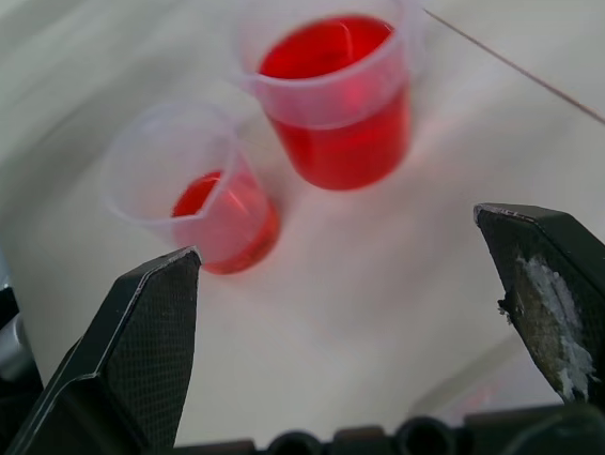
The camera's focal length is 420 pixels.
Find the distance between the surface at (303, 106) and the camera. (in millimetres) 213 mm
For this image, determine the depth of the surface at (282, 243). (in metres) 0.253 m
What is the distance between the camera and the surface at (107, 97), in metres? 0.365 m
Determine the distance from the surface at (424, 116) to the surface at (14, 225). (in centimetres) 31.4 cm
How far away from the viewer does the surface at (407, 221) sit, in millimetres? 243 mm
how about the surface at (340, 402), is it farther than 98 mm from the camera yes
